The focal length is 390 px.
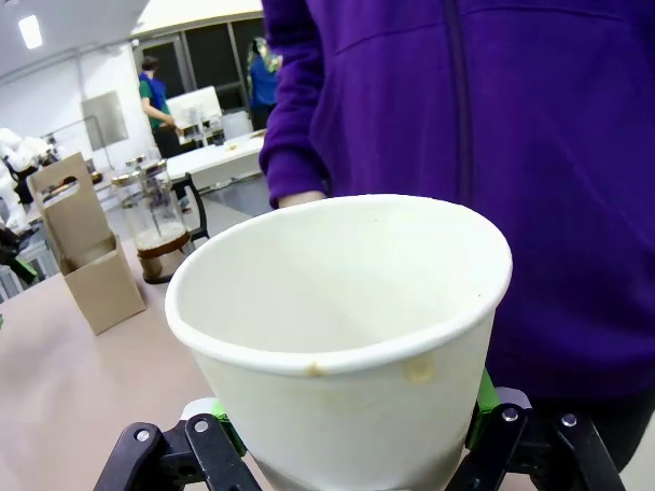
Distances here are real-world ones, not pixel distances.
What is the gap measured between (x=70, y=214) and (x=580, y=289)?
1.911 ft

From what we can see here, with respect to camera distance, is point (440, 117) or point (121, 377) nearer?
point (440, 117)

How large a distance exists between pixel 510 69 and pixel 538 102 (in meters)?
0.025

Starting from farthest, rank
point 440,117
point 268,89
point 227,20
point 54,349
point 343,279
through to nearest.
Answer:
point 227,20 → point 268,89 → point 54,349 → point 440,117 → point 343,279

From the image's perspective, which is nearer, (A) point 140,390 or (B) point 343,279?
(B) point 343,279

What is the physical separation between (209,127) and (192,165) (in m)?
3.629

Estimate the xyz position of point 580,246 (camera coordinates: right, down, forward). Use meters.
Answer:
(0.149, -0.001, 0.199)

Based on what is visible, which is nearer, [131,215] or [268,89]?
[131,215]

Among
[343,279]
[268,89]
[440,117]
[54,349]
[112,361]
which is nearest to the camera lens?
[343,279]

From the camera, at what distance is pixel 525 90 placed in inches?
7.46

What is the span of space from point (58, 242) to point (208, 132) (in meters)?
4.714

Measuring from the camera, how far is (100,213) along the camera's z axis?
0.498 metres

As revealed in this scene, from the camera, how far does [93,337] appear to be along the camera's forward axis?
0.440 metres

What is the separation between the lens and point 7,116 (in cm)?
420.8

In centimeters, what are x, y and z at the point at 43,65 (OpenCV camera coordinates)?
(-429.2, -276.4, 437.2)

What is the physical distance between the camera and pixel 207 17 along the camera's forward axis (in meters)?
5.463

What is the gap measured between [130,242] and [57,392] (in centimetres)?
46.6

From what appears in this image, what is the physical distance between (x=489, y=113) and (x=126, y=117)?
651.5cm

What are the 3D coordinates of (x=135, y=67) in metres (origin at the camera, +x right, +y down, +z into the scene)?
(-3.080, -2.874, 5.343)

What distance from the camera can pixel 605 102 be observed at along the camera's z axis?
170 mm

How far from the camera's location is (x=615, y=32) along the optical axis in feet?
0.506

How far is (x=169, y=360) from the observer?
1.221ft

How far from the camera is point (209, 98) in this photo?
4578mm
